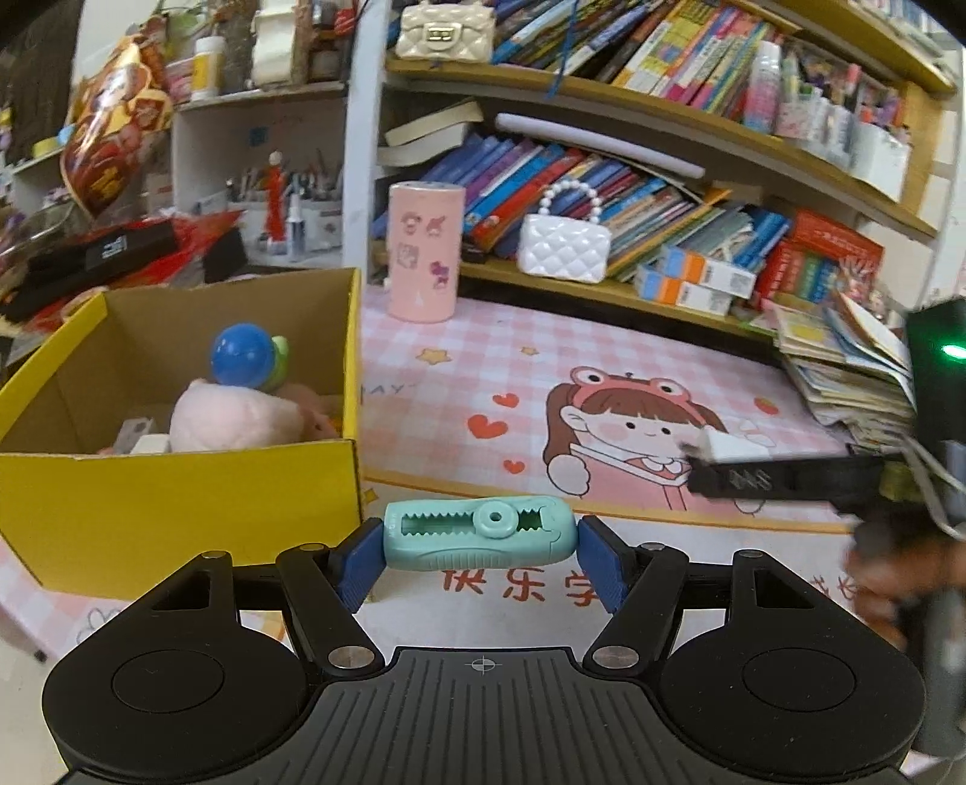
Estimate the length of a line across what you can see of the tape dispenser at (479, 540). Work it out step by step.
Actual span ≈ 2.2 cm
Edge pixels: (478, 498), (481, 568)
Span in pixels = sqrt((481 - 478)^2 + (568 - 498)^2) = 70 px
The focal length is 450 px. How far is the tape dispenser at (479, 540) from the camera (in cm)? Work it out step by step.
Distance from the camera = focal length * actual span / span in pixels = 450 * 2.2 / 70 = 14.1 cm
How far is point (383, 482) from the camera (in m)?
0.314
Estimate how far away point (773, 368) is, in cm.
59.8
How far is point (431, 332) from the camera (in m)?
0.520
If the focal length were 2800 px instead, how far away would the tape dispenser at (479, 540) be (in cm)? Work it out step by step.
Distance from the camera = focal length * actual span / span in pixels = 2800 * 2.2 / 70 = 88.0 cm
